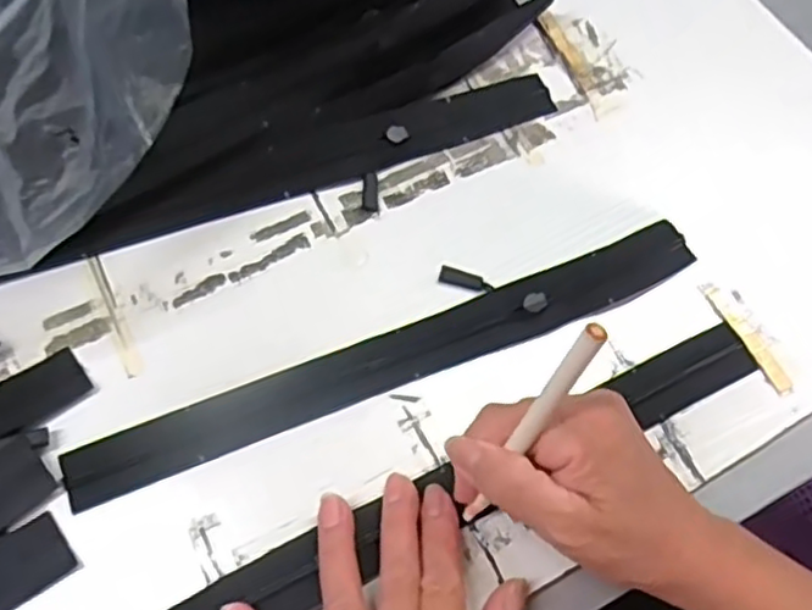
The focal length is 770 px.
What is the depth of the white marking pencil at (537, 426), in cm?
32.5
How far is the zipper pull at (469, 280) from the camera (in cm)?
42.6
